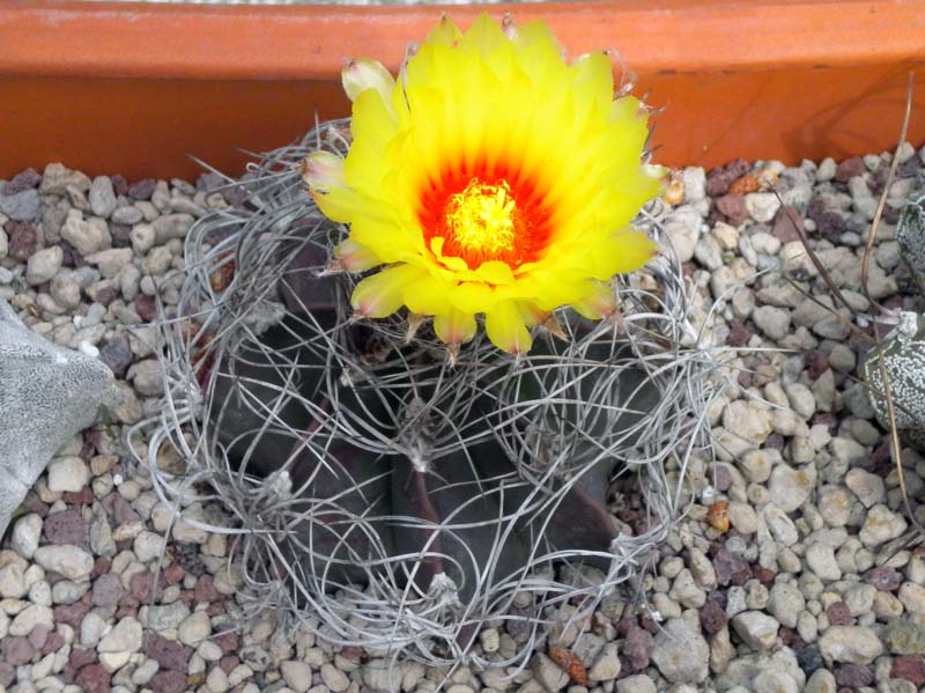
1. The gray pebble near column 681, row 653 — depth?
Its depth is about 17.1 inches.
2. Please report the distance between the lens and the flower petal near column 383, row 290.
The depth is 13.7 inches.
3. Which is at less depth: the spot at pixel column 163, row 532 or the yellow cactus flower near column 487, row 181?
The yellow cactus flower near column 487, row 181, by the look of it.
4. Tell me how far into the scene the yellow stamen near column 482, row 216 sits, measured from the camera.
Maybe 14.2 inches.
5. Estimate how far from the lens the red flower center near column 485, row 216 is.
I'd estimate 14.2 inches.
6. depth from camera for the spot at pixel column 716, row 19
About 19.0 inches.
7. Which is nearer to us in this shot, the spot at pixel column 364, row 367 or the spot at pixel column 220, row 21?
I'd say the spot at pixel column 364, row 367.
